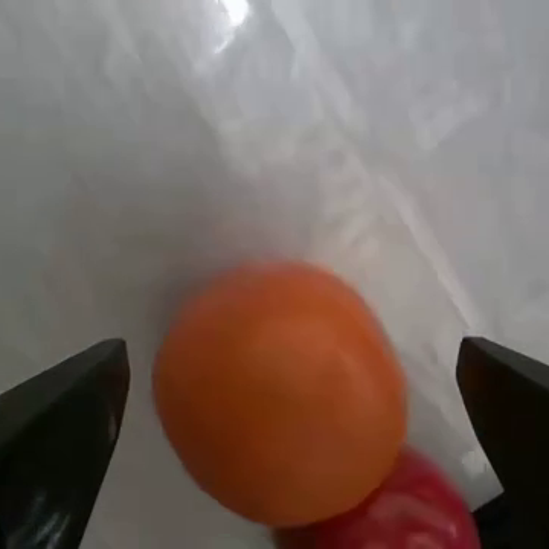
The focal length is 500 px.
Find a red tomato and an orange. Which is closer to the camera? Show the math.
Red tomato: pixel (403, 511), depth ≈ 18.0 cm
Orange: pixel (279, 392), depth ≈ 13.2 cm
Compare the depths: 13.2 < 18.0
Closer: orange
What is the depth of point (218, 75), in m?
0.170
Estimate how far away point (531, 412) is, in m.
0.082
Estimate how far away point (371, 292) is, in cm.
20.2
